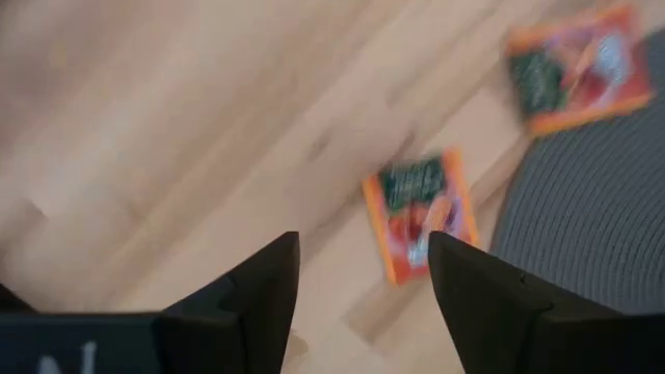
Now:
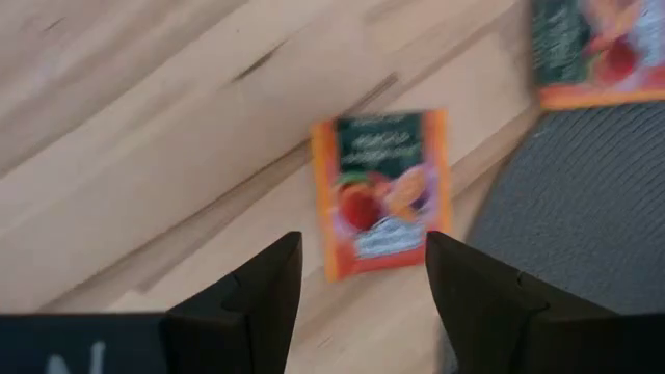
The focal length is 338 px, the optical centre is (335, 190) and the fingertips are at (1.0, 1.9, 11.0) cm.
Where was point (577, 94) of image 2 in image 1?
[559, 118]
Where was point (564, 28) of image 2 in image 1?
[540, 72]
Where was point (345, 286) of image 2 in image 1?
[403, 289]
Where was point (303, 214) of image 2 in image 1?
[367, 243]
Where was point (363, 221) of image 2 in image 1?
[409, 241]
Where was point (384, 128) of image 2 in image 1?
[414, 171]
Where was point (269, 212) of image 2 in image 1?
[342, 244]
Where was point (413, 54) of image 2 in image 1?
[425, 116]
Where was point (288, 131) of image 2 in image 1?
[345, 185]
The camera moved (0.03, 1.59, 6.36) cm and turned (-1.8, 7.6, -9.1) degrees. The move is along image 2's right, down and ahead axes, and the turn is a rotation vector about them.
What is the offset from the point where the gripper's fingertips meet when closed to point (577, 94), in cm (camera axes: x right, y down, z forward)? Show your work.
In image 1: (559, 118)
Lens distortion: small
Corrected for the turn = (559, 118) rotated by (1.8, -7.6, 9.1) degrees = (509, 143)
Shift in x = 509 - 577 = -68 px
Pixels from centre = 509 - 335 = 174 px
Depth = (focal length * move right - pixels from centre * move ahead) / shift = (338 * 0.03 - 174 * 6.36) / (-68) = (10.14 - 1106.64) / (-68) = -1096.5 / (-68) = 16.1 cm
Right of the camera ≈ 11.7 cm
Down from the camera ≈ -4.7 cm
From the fingertips = (right, down, depth) - fingertips = (11.7, -4.7, 16.1) - (1.0, 1.9, 11.0) = (10.7, -6.6, 5.1) cm
Would closing now pinch that exact spot? no
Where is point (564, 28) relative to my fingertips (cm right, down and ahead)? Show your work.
In image 1: (540, 72)
Lens distortion: small
Corrected for the turn = (540, 72) rotated by (1.8, -7.6, 9.1) degrees = (500, 97)
Shift in y = 97 - 28 = 69 px
Pixels from centre = 97 - 190 = -93 px
Depth = (focal length * move down - pixels from centre * move ahead) / shift = (338 * 1.59 - (-93) * 6.36) / 69 = (537.42 - (-591.48)) / 69 = 1128.9 / 69 = 16.4 cm
Right of the camera ≈ 11.3 cm
Down from the camera ≈ -8.0 cm
From the fingertips = (right, down, depth) - fingertips = (11.3, -8.0, 16.4) - (1.0, 1.9, 11.0) = (10.3, -9.9, 5.4) cm
Would closing now pinch that exact spot? no
